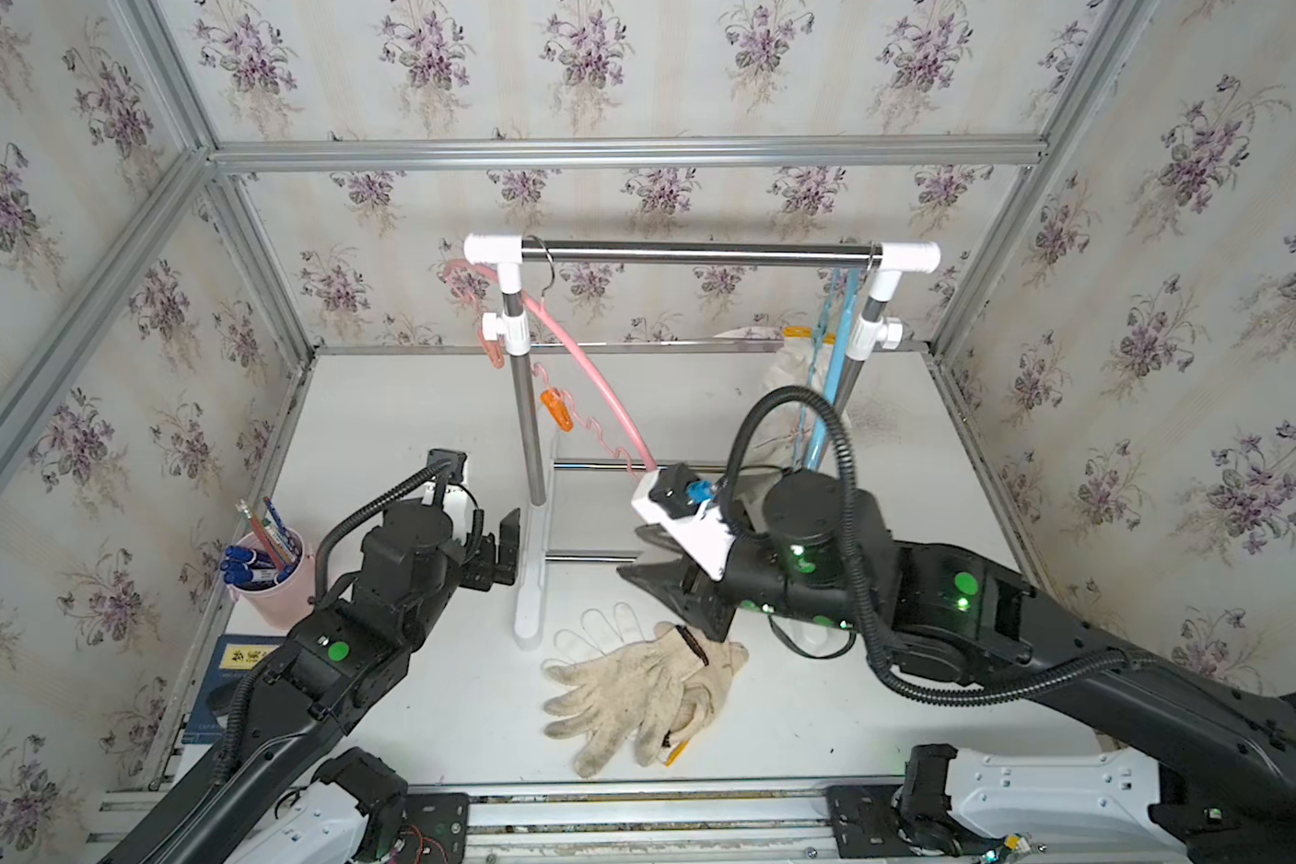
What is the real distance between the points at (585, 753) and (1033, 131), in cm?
104.8
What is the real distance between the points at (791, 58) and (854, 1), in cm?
9.5
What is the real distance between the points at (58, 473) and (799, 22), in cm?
102.8
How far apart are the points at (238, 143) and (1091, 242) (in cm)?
120.0
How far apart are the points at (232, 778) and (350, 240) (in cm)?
86.0
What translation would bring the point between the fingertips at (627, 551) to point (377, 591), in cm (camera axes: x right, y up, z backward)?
-20.2, -2.0, 6.1
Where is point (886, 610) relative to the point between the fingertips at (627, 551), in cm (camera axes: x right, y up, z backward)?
16.9, -0.9, 14.7
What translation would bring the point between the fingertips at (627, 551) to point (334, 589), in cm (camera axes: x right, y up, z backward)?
-24.7, -2.5, 3.5
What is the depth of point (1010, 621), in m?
0.427
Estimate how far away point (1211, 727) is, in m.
0.404
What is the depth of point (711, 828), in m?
0.764
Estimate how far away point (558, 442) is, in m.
1.073
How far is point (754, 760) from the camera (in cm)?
79.8
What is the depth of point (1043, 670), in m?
0.413
